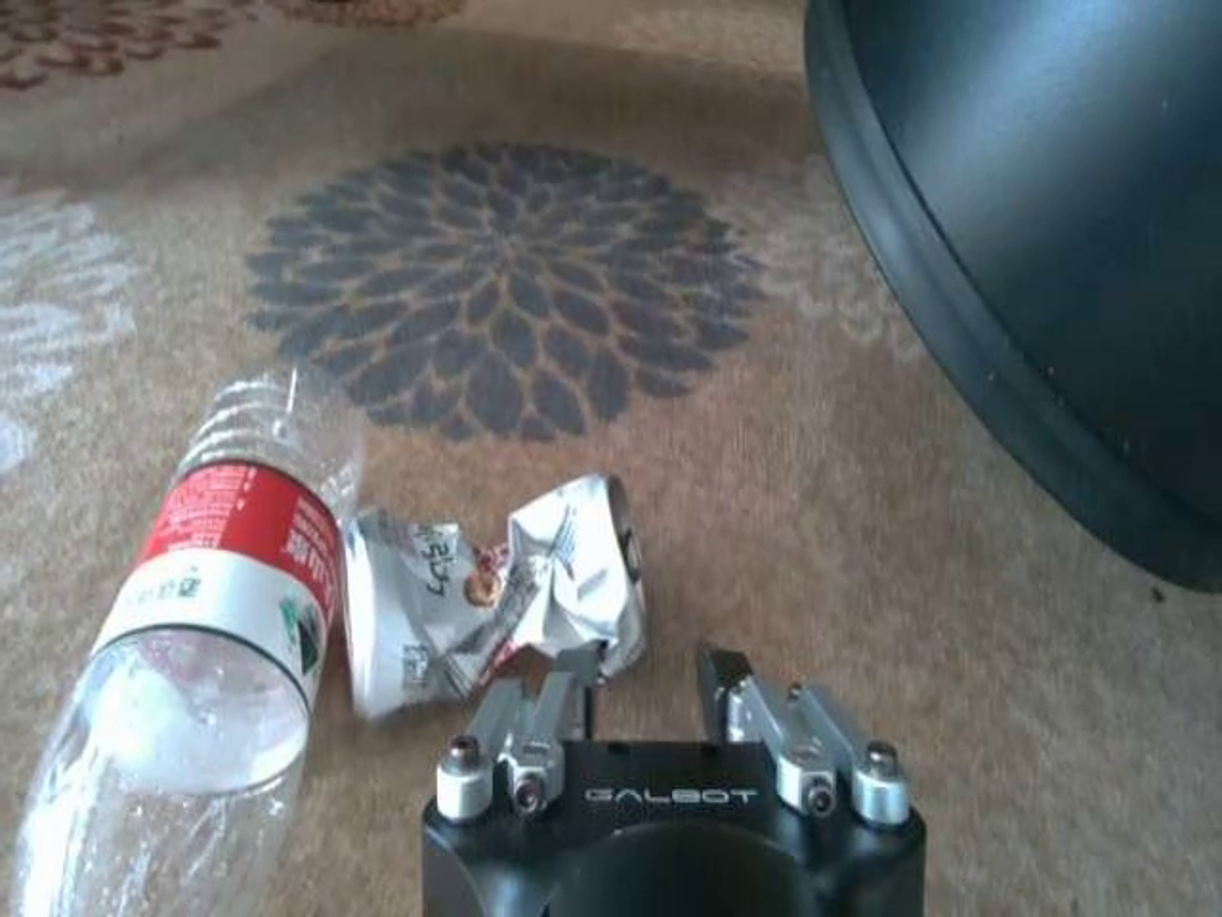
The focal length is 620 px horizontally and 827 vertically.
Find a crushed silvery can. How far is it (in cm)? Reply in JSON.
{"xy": [443, 610], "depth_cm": 22.7}
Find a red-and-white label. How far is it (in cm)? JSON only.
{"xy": [239, 562], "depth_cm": 18.8}
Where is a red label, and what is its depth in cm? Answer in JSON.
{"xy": [249, 511], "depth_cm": 20.0}
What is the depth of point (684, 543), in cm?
29.4
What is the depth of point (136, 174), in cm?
51.1
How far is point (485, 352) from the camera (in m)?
0.382
